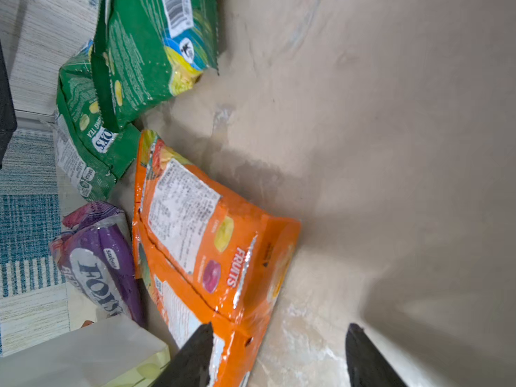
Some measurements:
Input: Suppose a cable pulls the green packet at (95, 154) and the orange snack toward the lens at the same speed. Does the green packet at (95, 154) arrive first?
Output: No.
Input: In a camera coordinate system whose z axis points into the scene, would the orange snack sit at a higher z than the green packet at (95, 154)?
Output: No.
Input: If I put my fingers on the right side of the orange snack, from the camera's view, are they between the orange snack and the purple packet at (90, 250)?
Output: No.
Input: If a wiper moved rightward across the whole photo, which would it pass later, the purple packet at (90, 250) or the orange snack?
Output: The orange snack.
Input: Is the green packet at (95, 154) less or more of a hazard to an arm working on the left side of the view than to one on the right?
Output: More.
